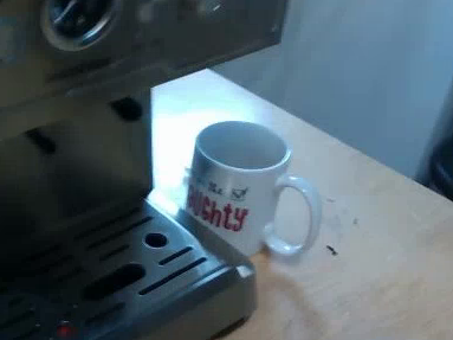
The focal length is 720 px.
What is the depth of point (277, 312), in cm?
58.3
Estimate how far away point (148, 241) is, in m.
0.562
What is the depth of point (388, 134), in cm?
148.4
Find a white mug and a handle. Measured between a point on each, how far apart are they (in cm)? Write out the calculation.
White mug: at (246, 175), depth ≈ 57.0 cm
Handle: at (289, 181), depth ≈ 58.3 cm
Gap across the image ≈ 3.7 cm
Depth gap = 58.3 - 57.0 = 1.3 cm
Distance = √(gap across the image² + depth gap²) = √(3.7² + 1.3²) = 3.9 cm
